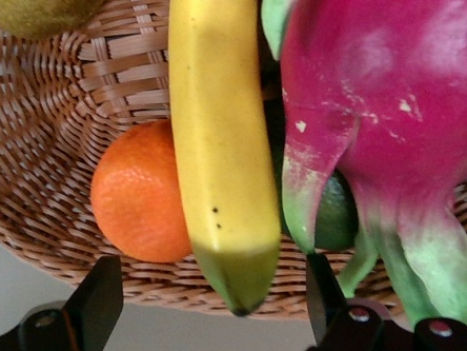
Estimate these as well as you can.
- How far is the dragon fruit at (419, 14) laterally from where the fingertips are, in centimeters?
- right: 5.9 centimeters
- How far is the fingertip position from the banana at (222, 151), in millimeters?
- roughly 48 millimeters
